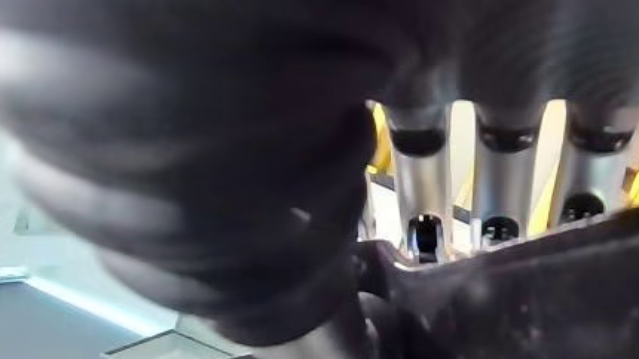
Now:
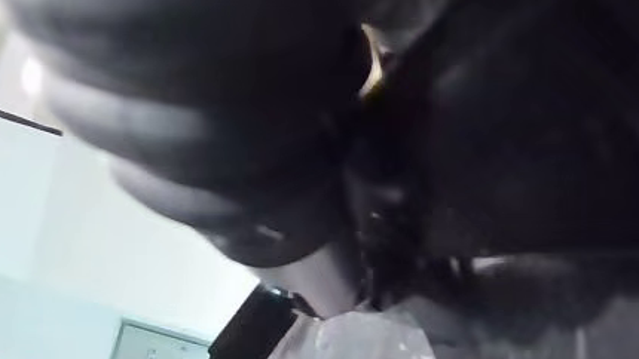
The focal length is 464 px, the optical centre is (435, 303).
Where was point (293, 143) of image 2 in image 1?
on the gripper
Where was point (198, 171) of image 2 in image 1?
on the gripper
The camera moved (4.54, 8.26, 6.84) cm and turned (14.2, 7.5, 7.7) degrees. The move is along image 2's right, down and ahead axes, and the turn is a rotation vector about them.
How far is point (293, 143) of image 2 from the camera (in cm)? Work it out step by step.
In image 1: it moves with the camera, so can't triangulate
Depth ≈ 6.7 cm
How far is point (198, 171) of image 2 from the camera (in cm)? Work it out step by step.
In image 1: it moves with the camera, so can't triangulate
Depth ≈ 6.7 cm
